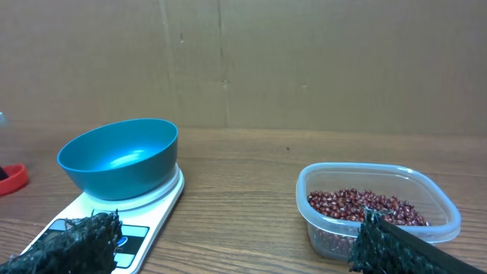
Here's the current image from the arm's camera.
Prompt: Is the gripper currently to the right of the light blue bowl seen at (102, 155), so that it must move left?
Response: yes

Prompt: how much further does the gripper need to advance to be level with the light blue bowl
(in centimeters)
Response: approx. 29.3 cm

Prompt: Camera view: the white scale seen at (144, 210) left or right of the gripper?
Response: left

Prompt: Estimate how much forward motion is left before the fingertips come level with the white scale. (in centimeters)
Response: approx. 19.6 cm

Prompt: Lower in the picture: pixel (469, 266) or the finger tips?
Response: pixel (469, 266)

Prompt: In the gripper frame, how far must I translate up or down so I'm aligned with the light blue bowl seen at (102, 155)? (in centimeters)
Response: down 13.3 cm

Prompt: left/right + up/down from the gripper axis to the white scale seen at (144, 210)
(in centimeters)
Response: left 13.6 cm; down 16.5 cm

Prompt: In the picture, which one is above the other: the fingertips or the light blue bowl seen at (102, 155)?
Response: the light blue bowl seen at (102, 155)

